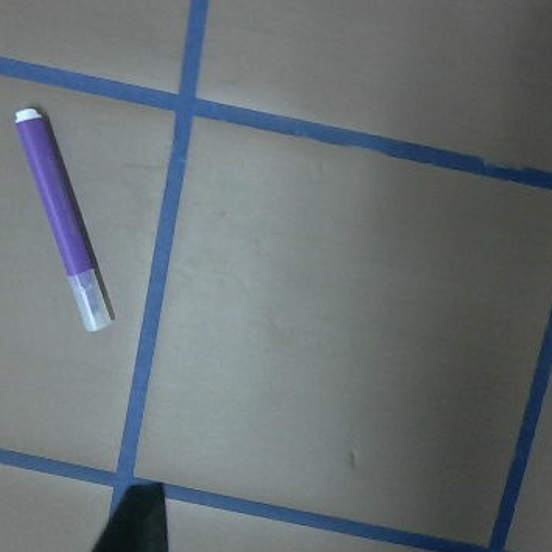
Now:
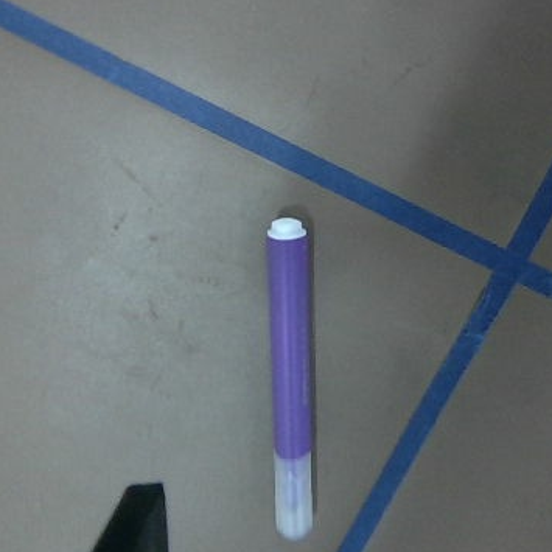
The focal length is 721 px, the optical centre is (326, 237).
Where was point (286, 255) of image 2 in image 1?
[28, 130]
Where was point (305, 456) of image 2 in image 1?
[88, 271]
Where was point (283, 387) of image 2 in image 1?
[56, 226]
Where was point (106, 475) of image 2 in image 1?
out of view
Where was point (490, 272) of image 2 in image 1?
[174, 113]
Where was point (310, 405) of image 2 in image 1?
[84, 239]
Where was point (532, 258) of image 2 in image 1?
[198, 95]
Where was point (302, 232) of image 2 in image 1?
[37, 115]
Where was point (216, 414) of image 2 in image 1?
[25, 263]
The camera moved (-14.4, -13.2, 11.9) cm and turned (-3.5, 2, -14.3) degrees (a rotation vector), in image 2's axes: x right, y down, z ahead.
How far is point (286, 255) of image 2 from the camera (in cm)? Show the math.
In image 1: (28, 130)
Lens distortion: small
Corrected for the turn = (28, 130) rotated by (3.5, -2, 14.3) degrees = (36, 7)
Parallax in x = 36 - 286 = -250 px
Pixels from centre = 36 - 326 = -290 px
Depth = (focal length * move right - pixels from centre * move ahead) / parallax = (721 * (-14.4) - (-290) * 11.9) / (-250) = (-10382.4 - (-3451)) / (-250) = -6931.4 / (-250) = 27.7 cm
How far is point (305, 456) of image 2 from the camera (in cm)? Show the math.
In image 1: (88, 271)
Lens distortion: small
Corrected for the turn = (88, 271) rotated by (3.5, -2, 14.3) degrees = (64, 164)
Parallax in y = 164 - 456 = -292 px
Pixels from centre = 164 - 237 = -73 px
Depth = (focal length * move down - pixels from centre * move ahead) / parallax = (721 * (-13.2) - (-73) * 11.9) / (-292) = (-9517.2 - (-868.7)) / (-292) = -8648.5 / (-292) = 29.6 cm
